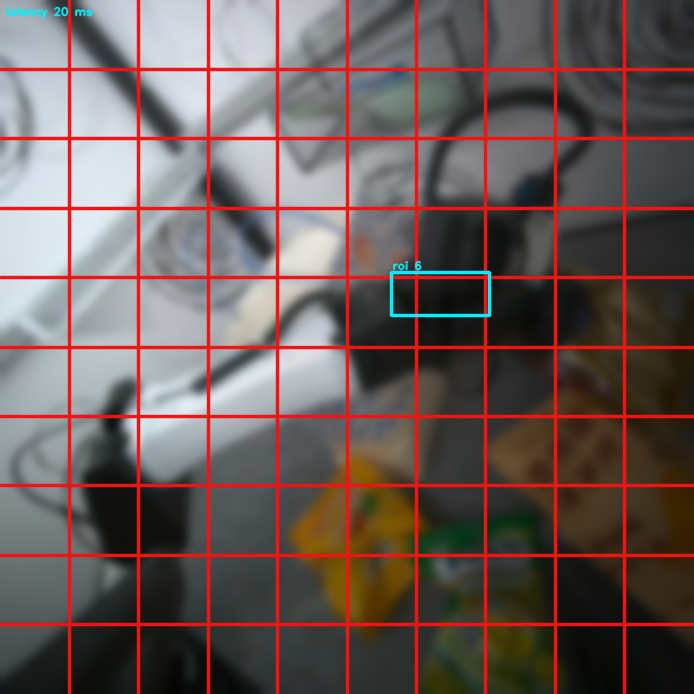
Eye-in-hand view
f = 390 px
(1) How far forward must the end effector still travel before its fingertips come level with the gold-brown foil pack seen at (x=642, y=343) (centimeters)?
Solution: 28.4 cm.
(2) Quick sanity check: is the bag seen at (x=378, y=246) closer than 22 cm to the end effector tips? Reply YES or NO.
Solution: NO.
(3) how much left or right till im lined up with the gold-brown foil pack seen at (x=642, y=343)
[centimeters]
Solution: 28.5 cm to the right.
